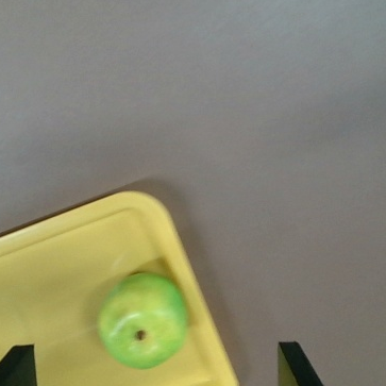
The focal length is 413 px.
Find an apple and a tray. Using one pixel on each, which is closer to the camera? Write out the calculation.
Apple: at (143, 319), depth ≈ 34.7 cm
Tray: at (23, 285), depth ≈ 40.5 cm
Comparison: 34.7 < 40.5
Closer to the camera: apple
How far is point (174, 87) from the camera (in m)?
0.359
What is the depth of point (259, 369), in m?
0.452
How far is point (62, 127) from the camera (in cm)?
36.6
